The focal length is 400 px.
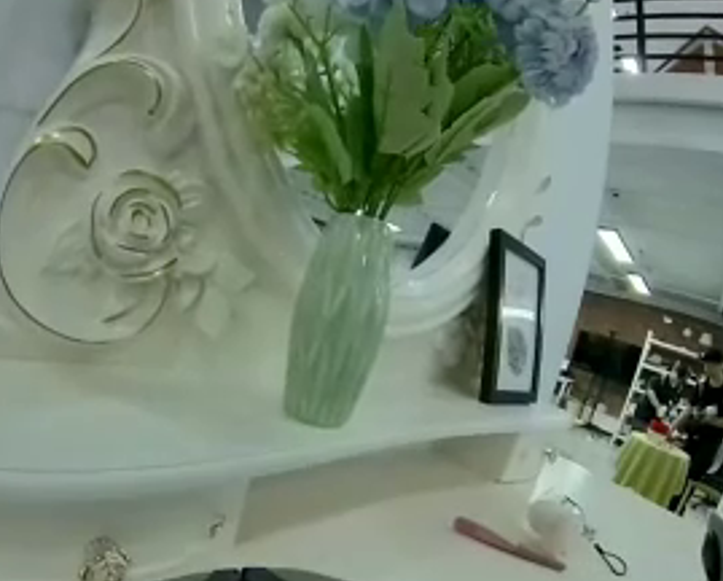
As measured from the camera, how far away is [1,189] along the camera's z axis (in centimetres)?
16.9

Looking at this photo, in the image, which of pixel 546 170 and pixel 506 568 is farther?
pixel 546 170

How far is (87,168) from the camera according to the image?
0.207 metres

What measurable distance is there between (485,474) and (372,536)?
258 mm

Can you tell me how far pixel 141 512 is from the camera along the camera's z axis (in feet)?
0.459

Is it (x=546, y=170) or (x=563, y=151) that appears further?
(x=563, y=151)

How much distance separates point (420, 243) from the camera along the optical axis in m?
0.571

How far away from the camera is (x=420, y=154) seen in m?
0.225

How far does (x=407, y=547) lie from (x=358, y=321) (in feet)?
0.629

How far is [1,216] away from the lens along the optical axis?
17.1cm

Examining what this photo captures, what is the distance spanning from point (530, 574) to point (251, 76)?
0.419 metres

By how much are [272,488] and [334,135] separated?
10.63 inches

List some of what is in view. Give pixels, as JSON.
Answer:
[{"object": "ornate white mirror", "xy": [167, 49]}]

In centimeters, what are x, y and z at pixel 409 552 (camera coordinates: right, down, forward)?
(4.8, 19.5, 27.7)

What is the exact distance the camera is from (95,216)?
0.209 m

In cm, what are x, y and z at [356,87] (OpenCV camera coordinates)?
(0.1, -10.8, 21.9)

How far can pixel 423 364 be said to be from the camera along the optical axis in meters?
0.495

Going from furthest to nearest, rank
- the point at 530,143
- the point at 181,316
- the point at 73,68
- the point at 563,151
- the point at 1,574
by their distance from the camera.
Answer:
the point at 563,151 > the point at 530,143 > the point at 181,316 > the point at 73,68 > the point at 1,574
